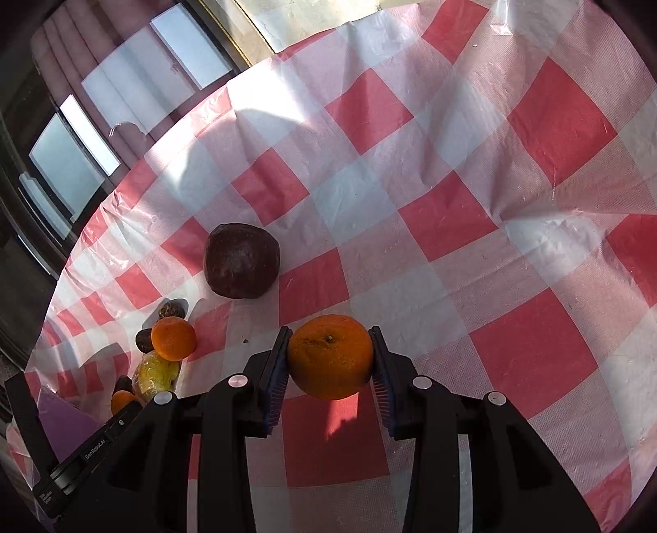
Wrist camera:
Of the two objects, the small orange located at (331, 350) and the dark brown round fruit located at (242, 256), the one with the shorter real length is the small orange.
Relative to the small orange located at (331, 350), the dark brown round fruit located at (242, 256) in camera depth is farther.
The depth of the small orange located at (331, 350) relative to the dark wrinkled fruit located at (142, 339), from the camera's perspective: closer.
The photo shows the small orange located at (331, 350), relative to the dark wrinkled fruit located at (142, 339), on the right.
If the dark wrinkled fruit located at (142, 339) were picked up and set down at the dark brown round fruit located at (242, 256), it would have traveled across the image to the right.
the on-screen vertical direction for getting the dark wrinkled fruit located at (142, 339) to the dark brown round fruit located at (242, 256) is up
